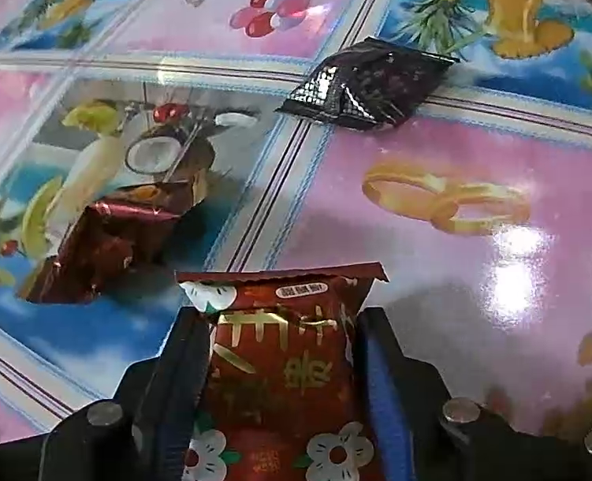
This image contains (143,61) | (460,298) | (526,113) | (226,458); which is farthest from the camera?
(143,61)

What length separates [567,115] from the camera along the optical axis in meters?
0.156

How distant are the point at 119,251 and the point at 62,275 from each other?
0.063 ft

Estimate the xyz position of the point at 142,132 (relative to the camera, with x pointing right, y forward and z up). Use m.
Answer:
(-0.064, 0.192, 0.045)

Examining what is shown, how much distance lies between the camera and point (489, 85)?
17.0 centimetres

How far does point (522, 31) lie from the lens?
18.4cm

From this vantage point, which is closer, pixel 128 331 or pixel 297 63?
pixel 128 331

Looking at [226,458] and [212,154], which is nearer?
[226,458]

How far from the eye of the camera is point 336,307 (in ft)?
0.368

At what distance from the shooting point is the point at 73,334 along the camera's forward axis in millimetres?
148

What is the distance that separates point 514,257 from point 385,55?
84 millimetres

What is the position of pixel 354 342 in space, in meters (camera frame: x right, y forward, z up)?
(0.014, 0.113, -0.024)

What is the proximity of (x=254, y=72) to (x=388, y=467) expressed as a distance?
0.166 m

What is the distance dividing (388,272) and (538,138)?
7.4cm

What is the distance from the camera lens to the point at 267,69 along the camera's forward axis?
0.196 m

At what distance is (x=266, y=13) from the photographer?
222 mm

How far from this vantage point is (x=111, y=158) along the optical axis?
0.620ft

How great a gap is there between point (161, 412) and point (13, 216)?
14.8 centimetres

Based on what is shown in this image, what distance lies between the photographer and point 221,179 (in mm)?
170

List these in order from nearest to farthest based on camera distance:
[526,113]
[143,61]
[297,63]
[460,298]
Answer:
1. [460,298]
2. [526,113]
3. [297,63]
4. [143,61]

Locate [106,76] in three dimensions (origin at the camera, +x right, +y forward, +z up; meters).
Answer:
(-0.095, 0.221, 0.081)

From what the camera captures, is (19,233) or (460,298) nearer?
(460,298)

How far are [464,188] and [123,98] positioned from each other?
6.06 inches
